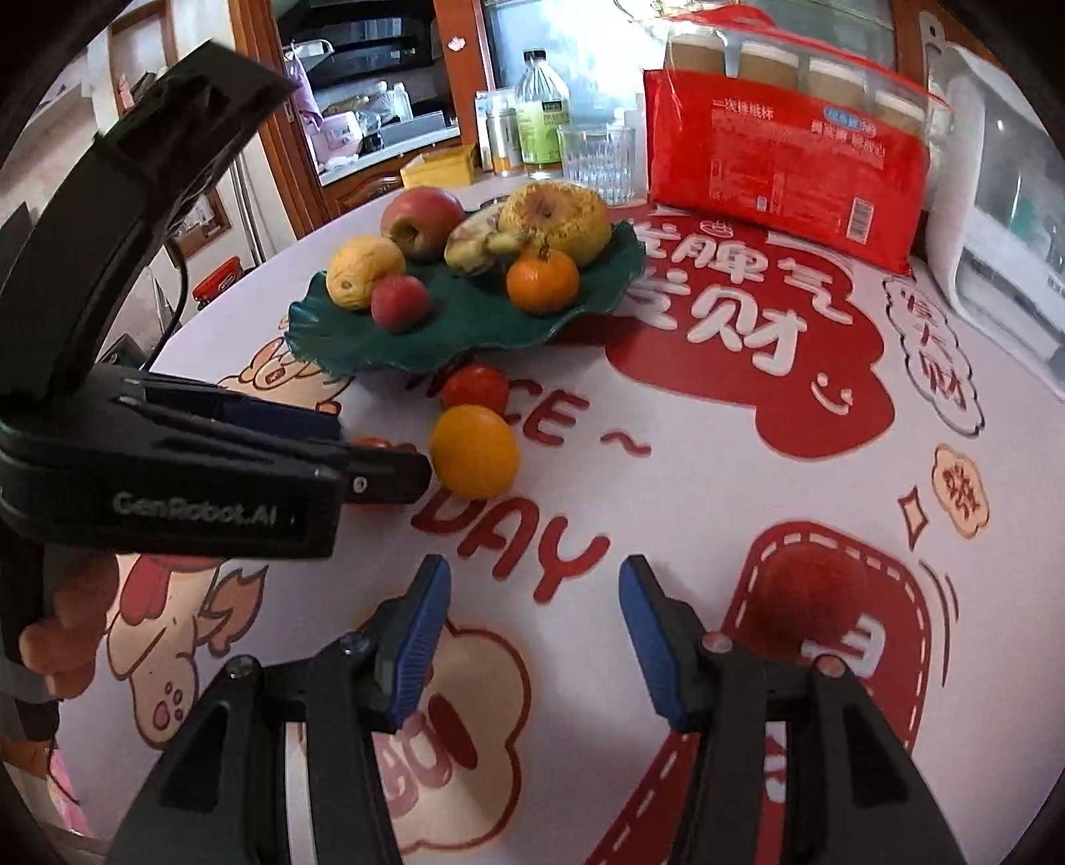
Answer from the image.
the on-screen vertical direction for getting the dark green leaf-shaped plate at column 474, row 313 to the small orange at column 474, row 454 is down
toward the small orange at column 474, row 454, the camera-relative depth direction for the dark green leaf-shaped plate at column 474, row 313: closer
